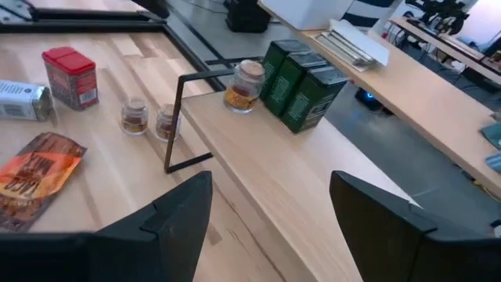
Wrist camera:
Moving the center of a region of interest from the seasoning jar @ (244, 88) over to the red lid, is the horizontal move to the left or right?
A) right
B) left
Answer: B
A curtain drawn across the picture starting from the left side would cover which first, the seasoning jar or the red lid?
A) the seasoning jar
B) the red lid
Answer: B
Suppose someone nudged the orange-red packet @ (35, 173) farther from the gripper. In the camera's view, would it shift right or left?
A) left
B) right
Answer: A
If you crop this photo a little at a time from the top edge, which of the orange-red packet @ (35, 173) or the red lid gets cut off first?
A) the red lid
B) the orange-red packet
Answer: A
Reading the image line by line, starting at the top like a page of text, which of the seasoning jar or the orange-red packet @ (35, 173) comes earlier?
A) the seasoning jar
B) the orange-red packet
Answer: A
